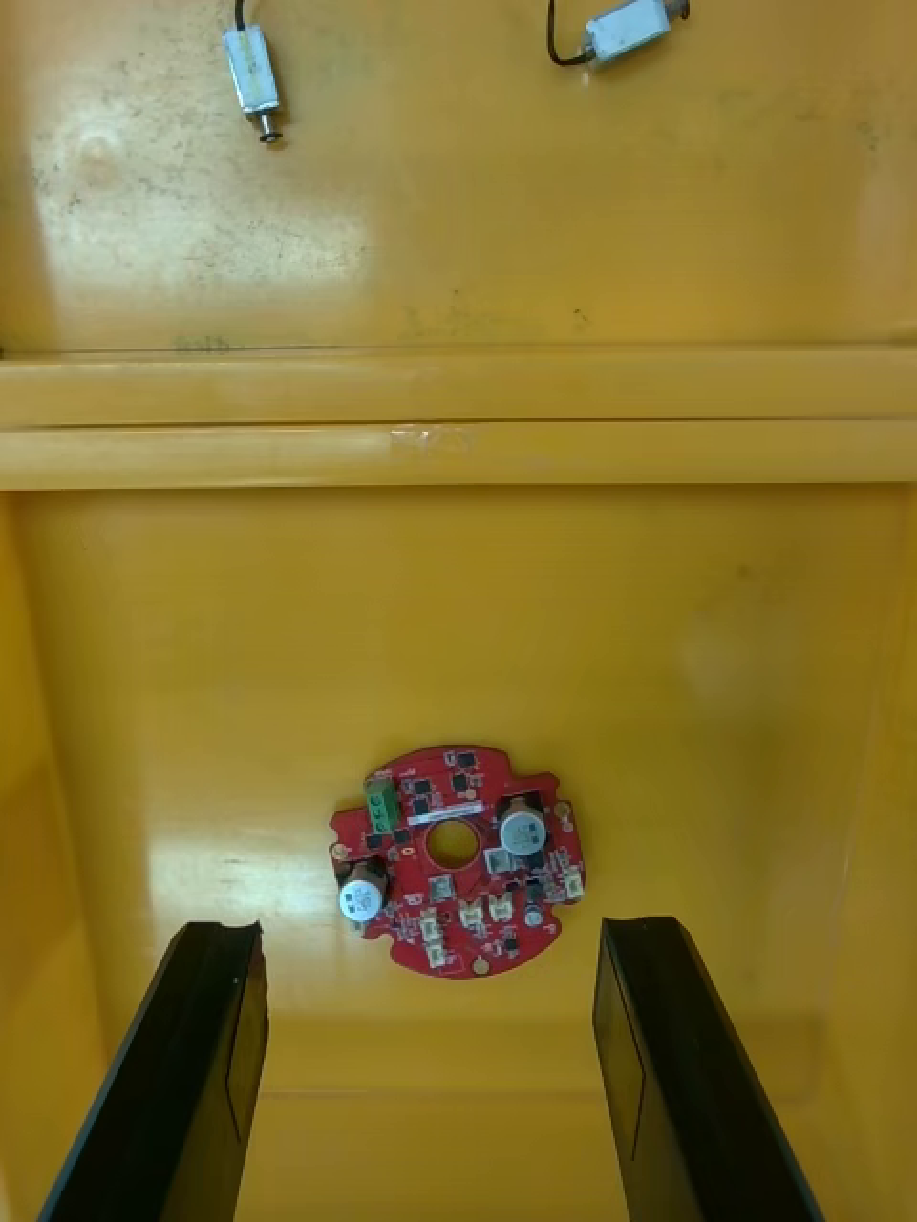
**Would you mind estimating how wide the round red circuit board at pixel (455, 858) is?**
0.087 meters

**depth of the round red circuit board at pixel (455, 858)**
0.280 meters

